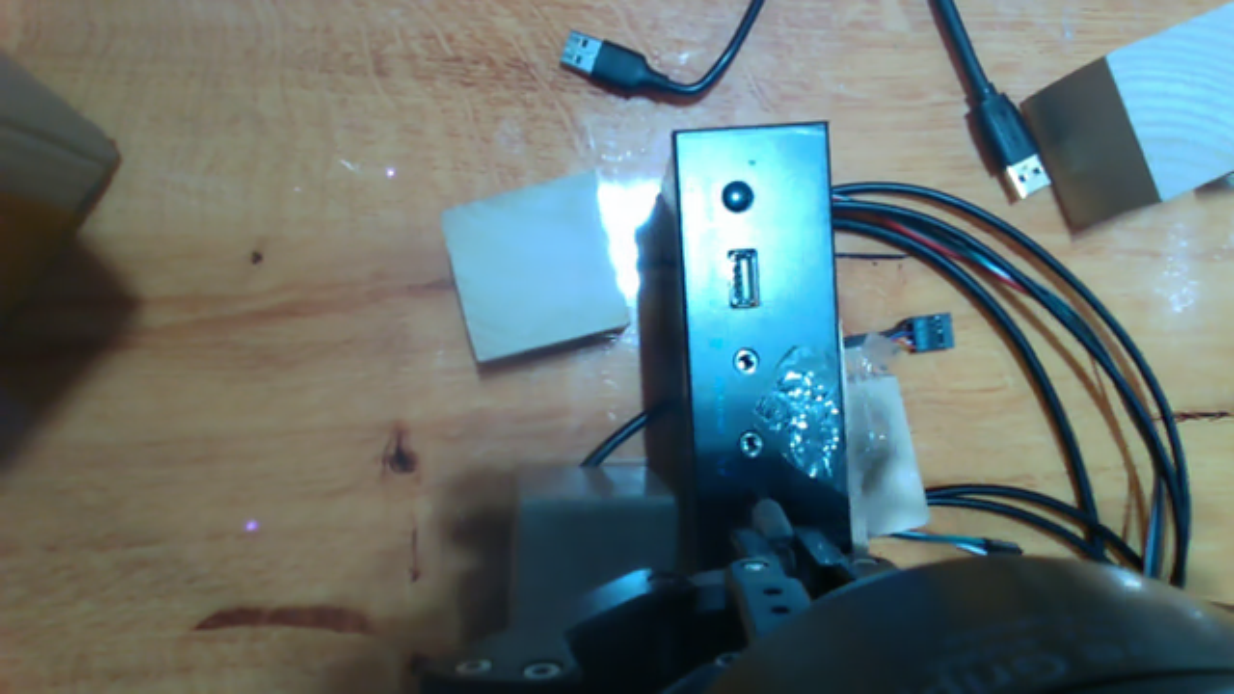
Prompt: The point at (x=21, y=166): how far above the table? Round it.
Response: 5cm

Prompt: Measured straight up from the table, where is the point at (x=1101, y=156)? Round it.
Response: 3cm

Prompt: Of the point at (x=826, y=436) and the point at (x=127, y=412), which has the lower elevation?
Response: the point at (x=127, y=412)

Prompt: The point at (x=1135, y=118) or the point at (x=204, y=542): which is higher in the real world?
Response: the point at (x=1135, y=118)

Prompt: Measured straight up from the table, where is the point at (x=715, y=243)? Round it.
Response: 8cm

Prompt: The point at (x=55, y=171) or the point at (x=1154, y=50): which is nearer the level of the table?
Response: the point at (x=55, y=171)

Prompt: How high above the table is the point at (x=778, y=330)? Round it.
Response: 8cm

